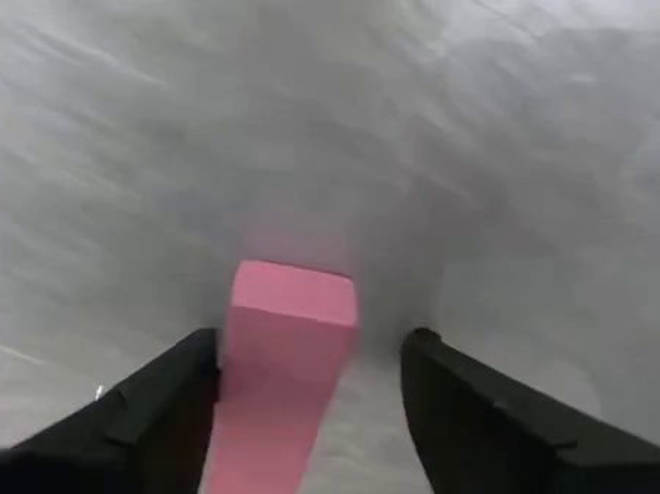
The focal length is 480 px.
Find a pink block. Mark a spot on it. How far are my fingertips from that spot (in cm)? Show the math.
Where the fingertips would meet: pixel (314, 346), depth ≈ 10.9 cm
Pink block: pixel (291, 314), depth ≈ 8.1 cm
Ahead = object depth - fingertip depth = 8.1 - 10.9 = -2.8 cm
Right of the fingertips ≈ -0.7 cm
Down from the fingertips ≈ -1.0 cm
Distance = sqrt(ahead^2 + right^2 + down^2) = sqrt((-2.8)^2 + (-0.7)^2 + (-1.0)^2) = 3.1 cm
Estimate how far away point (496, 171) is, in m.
0.082
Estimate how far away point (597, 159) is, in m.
0.078
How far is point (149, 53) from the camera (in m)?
0.075
